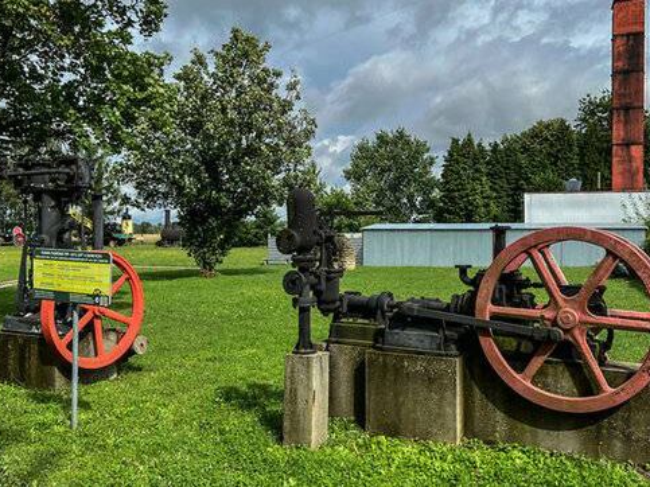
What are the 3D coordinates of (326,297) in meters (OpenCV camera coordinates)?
(0.01, 0.50, 5.95)

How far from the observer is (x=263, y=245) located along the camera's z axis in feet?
215

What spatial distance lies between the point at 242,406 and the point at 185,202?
18.1 metres

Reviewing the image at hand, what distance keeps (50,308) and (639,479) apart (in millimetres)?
6268

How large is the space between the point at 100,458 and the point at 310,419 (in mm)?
1821

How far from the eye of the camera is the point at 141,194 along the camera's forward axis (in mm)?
25006

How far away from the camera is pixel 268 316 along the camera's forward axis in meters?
14.3

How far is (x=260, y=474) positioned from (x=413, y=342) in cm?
170

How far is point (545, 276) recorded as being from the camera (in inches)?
204

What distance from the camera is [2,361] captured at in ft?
27.3

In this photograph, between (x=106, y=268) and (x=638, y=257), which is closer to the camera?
(x=638, y=257)

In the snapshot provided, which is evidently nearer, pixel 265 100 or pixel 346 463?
pixel 346 463

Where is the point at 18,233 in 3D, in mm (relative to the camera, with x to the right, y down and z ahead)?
(-17337, -569, 37447)

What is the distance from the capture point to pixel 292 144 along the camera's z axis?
25.6 m

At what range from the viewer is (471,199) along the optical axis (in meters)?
61.7

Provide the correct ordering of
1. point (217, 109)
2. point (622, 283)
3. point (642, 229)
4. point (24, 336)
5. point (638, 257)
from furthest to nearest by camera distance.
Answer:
1. point (642, 229)
2. point (217, 109)
3. point (622, 283)
4. point (24, 336)
5. point (638, 257)

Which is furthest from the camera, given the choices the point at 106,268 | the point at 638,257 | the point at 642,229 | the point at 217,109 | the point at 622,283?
the point at 642,229

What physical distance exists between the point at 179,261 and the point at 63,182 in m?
30.3

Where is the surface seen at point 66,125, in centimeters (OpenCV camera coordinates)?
(-532, -243, 1360)

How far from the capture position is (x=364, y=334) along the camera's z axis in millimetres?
6228

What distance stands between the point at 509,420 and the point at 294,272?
87.3 inches

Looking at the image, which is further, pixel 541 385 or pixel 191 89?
pixel 191 89

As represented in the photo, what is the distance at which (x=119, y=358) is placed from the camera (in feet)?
27.7
